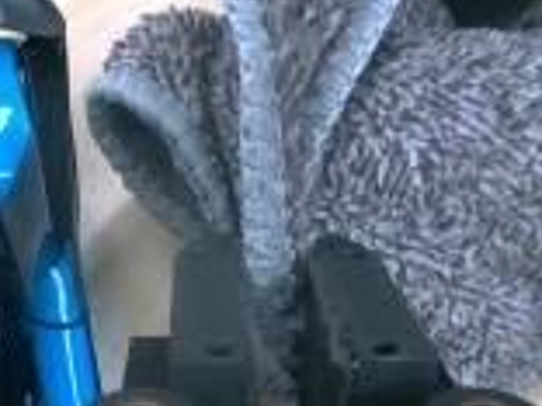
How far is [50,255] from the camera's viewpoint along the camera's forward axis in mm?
114

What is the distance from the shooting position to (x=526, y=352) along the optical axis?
0.431 ft

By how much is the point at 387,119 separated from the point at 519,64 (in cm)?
4.0

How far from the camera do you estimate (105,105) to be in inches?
4.24

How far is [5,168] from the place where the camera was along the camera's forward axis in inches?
4.59

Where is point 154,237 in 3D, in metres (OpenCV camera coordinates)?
(-0.024, 0.007, 0.150)

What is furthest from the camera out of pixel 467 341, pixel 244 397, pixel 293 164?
pixel 467 341

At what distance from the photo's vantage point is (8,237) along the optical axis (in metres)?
0.111

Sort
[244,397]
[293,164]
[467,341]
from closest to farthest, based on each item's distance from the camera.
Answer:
1. [244,397]
2. [293,164]
3. [467,341]

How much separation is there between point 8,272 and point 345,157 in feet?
0.170

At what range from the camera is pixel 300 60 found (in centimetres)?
10.7

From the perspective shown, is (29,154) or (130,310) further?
(130,310)

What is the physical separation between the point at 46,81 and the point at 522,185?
7.9cm

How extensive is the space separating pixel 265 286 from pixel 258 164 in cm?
1.5

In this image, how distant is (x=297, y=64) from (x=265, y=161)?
0.018 m

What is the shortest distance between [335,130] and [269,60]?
0.014 meters

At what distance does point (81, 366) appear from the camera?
109 mm

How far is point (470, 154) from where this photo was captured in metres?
0.117

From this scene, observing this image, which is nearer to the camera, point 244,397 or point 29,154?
point 244,397

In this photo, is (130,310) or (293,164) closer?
(293,164)

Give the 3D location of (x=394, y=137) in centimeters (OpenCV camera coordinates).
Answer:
(1.7, -0.9, 11.0)

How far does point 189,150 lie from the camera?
102 millimetres

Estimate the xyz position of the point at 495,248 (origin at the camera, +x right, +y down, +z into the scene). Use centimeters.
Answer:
(3.4, 0.7, 12.0)
